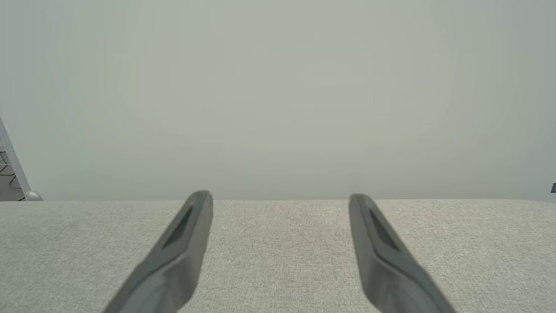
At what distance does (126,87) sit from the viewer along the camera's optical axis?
2.179 ft

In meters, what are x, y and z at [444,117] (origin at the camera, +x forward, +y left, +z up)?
(0.595, -0.281, 0.066)

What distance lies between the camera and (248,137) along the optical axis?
2.183ft

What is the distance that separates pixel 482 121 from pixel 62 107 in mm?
805

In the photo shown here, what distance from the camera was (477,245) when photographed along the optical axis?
366 mm

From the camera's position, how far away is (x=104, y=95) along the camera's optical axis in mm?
678

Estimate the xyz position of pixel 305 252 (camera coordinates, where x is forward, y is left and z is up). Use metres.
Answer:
(0.365, -0.028, -0.103)

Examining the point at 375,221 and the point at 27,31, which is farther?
the point at 27,31

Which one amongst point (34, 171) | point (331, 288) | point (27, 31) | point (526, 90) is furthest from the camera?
point (34, 171)

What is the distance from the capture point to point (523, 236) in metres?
0.38

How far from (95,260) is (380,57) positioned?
501 mm

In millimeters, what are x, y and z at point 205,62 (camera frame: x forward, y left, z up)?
(619, 130, 167)

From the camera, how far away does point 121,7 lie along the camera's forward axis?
0.60 m

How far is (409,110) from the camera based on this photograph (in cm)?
60.0

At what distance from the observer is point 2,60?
684mm

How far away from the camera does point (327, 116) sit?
0.62 metres

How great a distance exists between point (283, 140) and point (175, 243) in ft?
1.88

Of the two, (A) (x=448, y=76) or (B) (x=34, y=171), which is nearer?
(A) (x=448, y=76)

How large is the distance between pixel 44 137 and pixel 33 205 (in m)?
0.29

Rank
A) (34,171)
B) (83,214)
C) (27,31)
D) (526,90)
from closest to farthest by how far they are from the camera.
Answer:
1. (83,214)
2. (526,90)
3. (27,31)
4. (34,171)

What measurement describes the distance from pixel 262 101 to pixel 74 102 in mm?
394

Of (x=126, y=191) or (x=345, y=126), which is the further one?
(x=126, y=191)

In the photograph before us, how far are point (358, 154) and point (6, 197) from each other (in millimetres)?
1444
